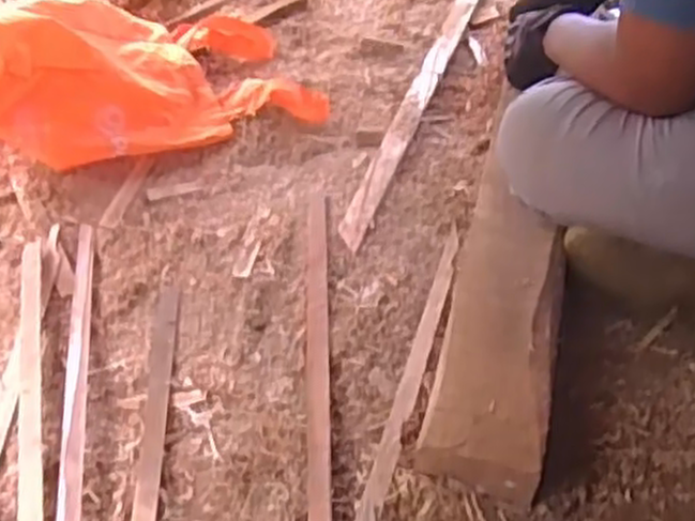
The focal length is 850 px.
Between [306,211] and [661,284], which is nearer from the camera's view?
[661,284]

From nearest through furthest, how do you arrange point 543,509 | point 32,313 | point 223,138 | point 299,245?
point 543,509, point 32,313, point 299,245, point 223,138

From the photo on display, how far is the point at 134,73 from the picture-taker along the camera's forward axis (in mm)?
1265

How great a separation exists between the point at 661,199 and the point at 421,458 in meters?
0.355

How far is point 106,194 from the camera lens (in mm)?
1209

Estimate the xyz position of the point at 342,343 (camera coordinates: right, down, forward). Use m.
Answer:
(-0.006, 0.097, 0.980)

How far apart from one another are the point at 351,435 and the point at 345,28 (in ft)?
2.852

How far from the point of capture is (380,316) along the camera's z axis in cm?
101.0

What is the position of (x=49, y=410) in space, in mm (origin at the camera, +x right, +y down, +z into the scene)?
(-331, 167, 932)

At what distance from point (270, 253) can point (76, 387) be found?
0.992 feet

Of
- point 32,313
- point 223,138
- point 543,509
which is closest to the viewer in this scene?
point 543,509

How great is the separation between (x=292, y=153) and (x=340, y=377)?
0.457 meters

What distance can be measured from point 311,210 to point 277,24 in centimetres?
50.6

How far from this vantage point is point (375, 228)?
1131 millimetres

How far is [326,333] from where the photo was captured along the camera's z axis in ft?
3.257

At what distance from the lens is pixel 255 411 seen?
0.929 m

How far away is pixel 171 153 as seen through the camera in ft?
4.184

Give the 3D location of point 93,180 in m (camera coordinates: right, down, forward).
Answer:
(-0.367, -0.116, 1.225)

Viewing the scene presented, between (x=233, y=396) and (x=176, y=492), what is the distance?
0.130 meters

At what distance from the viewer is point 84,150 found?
123.9 centimetres

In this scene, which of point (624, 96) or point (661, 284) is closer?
point (624, 96)

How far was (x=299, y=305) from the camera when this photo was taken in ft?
3.390

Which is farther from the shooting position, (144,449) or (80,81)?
(80,81)
